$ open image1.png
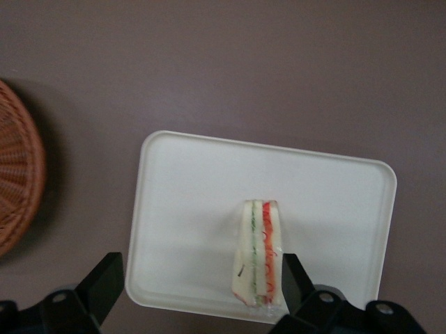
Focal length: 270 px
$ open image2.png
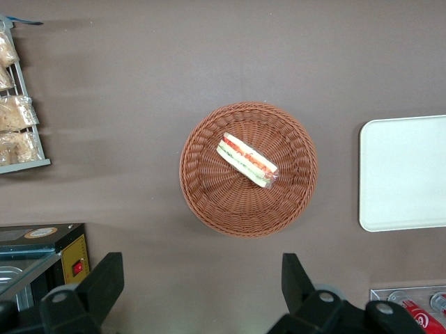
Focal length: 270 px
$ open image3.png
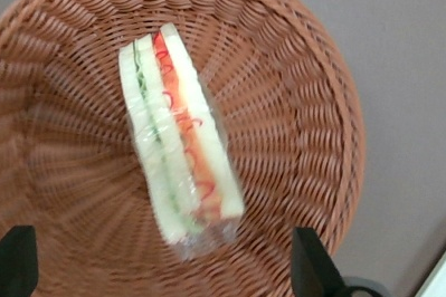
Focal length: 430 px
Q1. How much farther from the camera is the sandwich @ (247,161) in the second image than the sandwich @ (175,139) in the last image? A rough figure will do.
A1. 11 inches

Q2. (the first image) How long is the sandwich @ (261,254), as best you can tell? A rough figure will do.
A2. 6 inches

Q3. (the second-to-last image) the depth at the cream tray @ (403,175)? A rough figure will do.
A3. 25 inches

